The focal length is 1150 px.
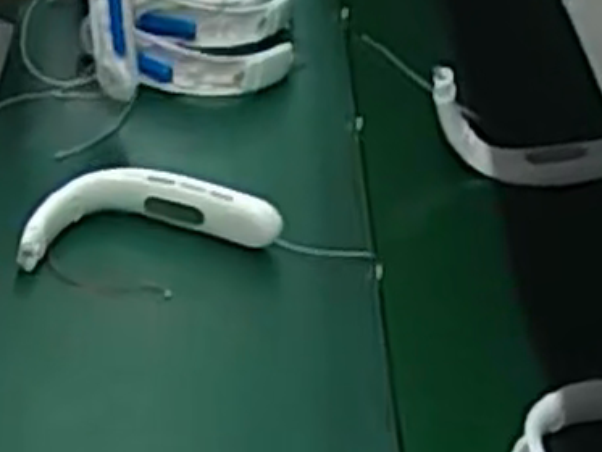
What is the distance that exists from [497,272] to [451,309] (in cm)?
6.8

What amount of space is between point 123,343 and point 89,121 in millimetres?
340

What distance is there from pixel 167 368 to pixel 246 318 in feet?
0.279

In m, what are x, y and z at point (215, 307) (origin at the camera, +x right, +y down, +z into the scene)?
(-0.076, 0.073, 1.027)

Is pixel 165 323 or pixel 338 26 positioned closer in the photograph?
pixel 165 323

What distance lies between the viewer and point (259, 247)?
1.071m

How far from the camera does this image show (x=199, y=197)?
1.054 meters

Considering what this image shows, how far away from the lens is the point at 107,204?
105.8 centimetres

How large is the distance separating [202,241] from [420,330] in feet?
1.140

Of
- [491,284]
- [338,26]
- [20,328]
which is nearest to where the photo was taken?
[20,328]

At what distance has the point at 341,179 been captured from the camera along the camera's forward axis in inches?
52.41

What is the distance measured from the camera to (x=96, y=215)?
105.2cm

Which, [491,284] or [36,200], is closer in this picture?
[36,200]

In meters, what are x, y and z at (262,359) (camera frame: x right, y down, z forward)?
(-0.034, 0.117, 1.015)

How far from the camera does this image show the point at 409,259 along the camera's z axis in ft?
4.403

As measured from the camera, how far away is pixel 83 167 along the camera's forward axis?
1070 millimetres

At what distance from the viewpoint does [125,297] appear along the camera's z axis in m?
1.009

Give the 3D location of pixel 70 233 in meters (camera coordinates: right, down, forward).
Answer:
(-0.208, 0.006, 1.024)

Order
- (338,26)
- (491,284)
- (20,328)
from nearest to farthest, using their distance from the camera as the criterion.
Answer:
(20,328) < (491,284) < (338,26)

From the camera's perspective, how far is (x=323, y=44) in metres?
1.442

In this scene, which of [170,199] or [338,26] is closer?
[170,199]

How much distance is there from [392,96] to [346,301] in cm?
36.3

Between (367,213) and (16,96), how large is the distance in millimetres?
423
